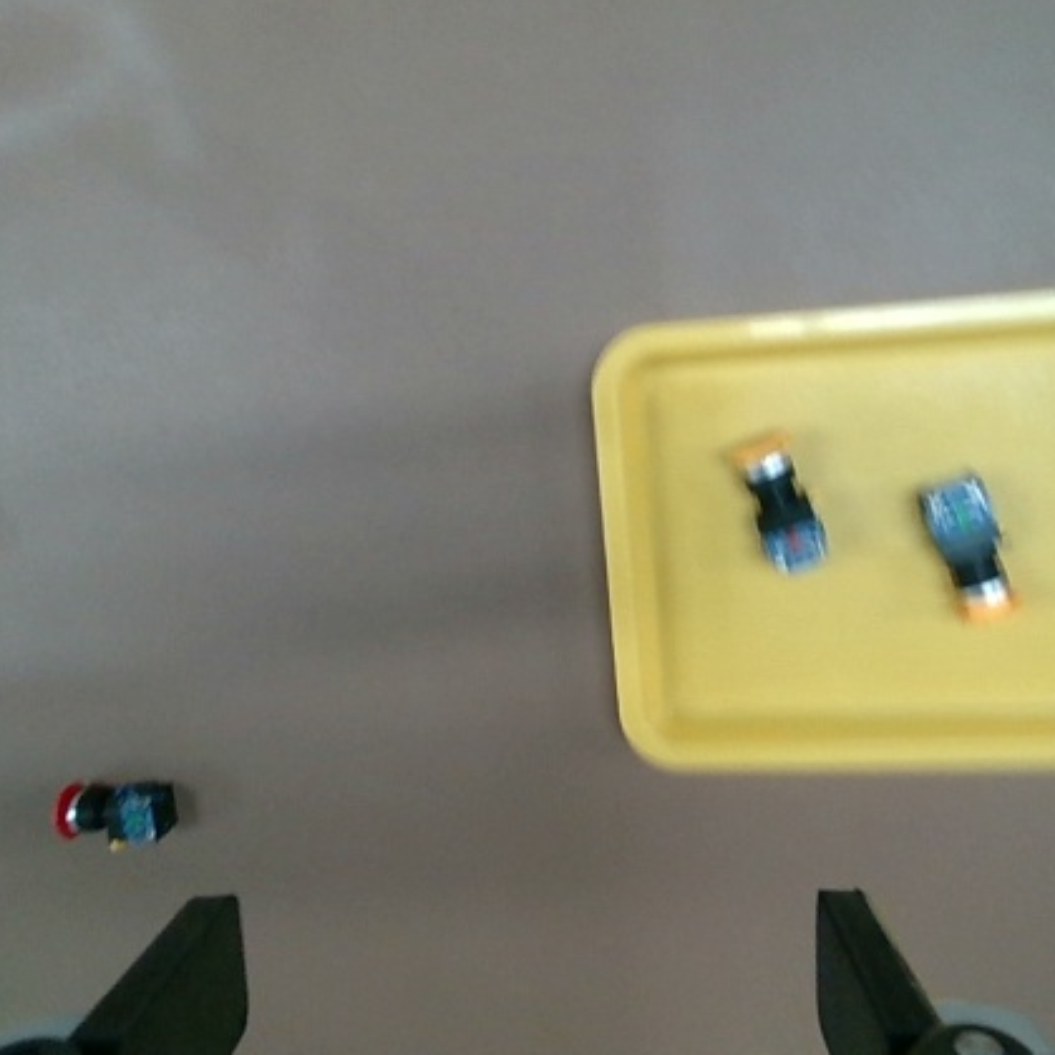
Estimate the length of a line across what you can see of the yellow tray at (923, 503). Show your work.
Physical span ≈ 26.5 cm
Edge pixels: (908, 307), (945, 768)
Span in the image = √((945 - 908)² + (768 - 307)²) = 462 px
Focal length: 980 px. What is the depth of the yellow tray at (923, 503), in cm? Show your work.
Distance from the camera = focal length · physical span / span in the image = 980 · 26.5 / 462 = 56.2 cm
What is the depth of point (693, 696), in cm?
61.5
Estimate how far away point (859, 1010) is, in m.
0.12
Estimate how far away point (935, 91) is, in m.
0.51
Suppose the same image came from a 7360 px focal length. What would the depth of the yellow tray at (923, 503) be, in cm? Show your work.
Distance from the camera = focal length · physical span / span in the image = 7360 · 26.5 / 462 = 422.2 cm
